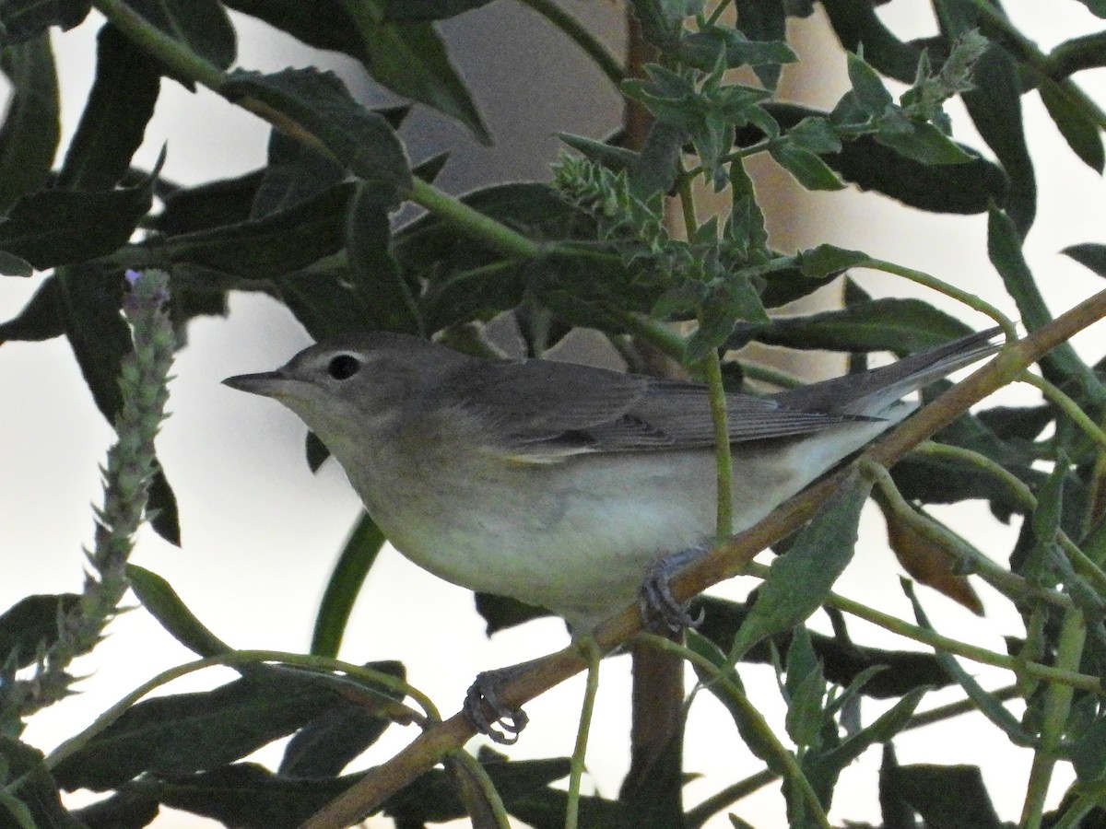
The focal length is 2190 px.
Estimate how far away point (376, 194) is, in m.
0.361
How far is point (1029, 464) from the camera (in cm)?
37.4
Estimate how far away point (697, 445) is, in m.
0.420
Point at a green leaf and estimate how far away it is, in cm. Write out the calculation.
Pixel: (195, 729)
Opposite edges: (54, 772), (331, 687)
Apparent span = sqrt((331 - 54)**2 + (772 - 687)**2) = 290 px
Actual span ~ 4.4 cm
Depth = focal length * actual span / apparent span = 2190 * 4.4 / 290 = 33.2 cm
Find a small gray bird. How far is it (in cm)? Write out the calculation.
Pixel: (568, 457)
Opposite edges: (230, 385), (994, 346)
Apparent span = sqrt((994 - 230)**2 + (385 - 346)**2) = 765 px
Actual span ~ 14.6 cm
Depth = focal length * actual span / apparent span = 2190 * 14.6 / 765 = 41.8 cm
